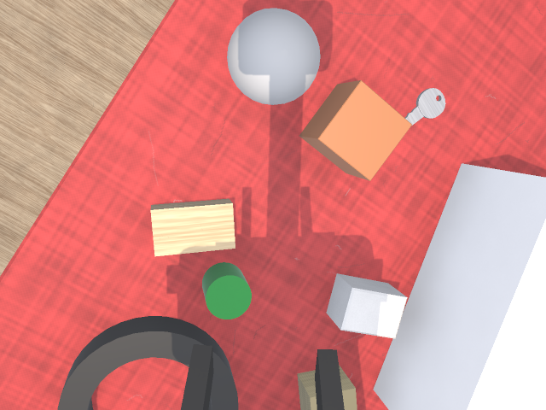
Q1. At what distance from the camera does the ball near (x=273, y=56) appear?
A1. 26.3 centimetres

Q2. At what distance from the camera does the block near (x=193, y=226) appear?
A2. 30.5 centimetres

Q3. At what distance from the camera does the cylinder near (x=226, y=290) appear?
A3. 30.6 centimetres

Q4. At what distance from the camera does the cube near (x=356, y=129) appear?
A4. 29.1 centimetres

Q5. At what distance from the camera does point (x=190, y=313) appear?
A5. 33.2 centimetres

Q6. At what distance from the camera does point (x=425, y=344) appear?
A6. 33.1 centimetres

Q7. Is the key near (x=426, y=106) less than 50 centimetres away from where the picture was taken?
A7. Yes

